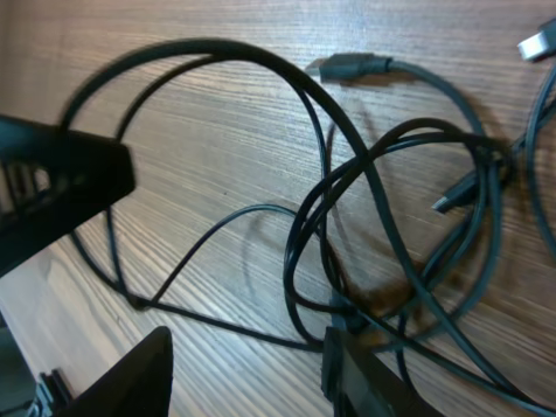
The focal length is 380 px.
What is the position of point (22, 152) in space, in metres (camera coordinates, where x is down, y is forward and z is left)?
(-0.015, 0.096, 0.068)

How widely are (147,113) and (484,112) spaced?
0.255 metres

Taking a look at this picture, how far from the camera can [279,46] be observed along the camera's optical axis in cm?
22.9

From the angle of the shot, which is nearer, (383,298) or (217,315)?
(383,298)

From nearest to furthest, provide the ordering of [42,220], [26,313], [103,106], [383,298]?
[42,220] → [383,298] → [103,106] → [26,313]

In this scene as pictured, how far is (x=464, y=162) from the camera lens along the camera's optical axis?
0.165m

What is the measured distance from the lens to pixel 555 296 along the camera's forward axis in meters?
0.145

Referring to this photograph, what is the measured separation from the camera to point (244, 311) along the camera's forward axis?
242 mm

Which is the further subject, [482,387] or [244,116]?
[244,116]

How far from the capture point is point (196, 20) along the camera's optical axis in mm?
280

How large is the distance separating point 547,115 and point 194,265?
0.722 ft

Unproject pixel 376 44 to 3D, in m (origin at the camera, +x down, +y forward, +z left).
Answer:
(-0.081, 0.190, -0.049)

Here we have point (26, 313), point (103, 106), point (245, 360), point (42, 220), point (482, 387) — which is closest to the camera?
point (42, 220)

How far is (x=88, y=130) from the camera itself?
391mm

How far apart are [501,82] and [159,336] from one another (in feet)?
0.521

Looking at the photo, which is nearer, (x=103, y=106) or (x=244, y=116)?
(x=244, y=116)

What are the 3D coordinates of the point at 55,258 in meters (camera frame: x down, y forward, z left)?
(0.061, 0.442, 0.271)

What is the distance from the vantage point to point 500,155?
6.02 inches

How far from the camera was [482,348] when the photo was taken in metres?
0.159

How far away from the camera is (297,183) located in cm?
21.8

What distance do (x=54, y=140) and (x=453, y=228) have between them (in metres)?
0.154

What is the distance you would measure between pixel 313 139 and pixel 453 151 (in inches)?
2.87

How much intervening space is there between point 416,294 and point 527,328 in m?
0.041
